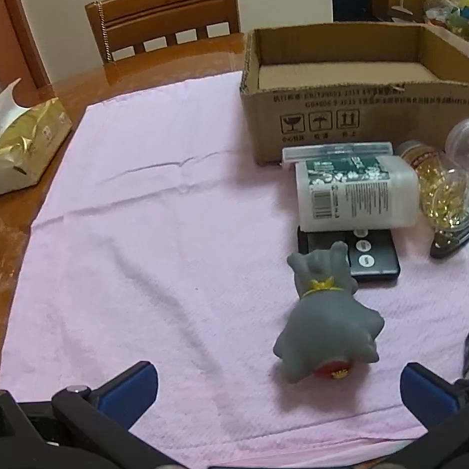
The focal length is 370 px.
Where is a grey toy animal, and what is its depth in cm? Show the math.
Pixel: (325, 326)
Opposite edges: (307, 254), (339, 377)
Span in pixels = √((339 − 307)² + (377 − 254)²) = 127 px
Actual span ≈ 7.1 cm
Distance from the camera = focal length × actual span ÷ span in pixels = 370 × 7.1 ÷ 127 = 20.7 cm
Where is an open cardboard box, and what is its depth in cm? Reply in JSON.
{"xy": [373, 96], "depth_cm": 28.1}
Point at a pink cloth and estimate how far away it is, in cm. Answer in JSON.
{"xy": [143, 220], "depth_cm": 30.5}
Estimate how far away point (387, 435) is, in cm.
18.6
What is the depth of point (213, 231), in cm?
28.9
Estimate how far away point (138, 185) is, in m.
0.34
